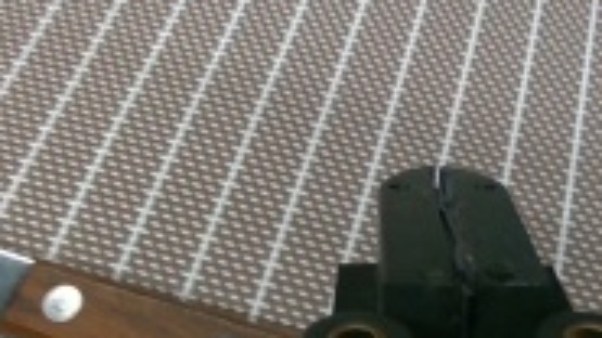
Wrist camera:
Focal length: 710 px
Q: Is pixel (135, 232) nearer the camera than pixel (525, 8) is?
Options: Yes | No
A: Yes
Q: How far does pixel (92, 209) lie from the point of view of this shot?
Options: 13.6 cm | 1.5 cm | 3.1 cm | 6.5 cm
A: 13.6 cm
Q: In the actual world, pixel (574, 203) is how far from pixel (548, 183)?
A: 0.6 cm
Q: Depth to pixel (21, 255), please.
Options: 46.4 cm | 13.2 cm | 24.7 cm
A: 13.2 cm
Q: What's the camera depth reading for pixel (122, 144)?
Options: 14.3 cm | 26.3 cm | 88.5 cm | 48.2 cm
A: 14.3 cm
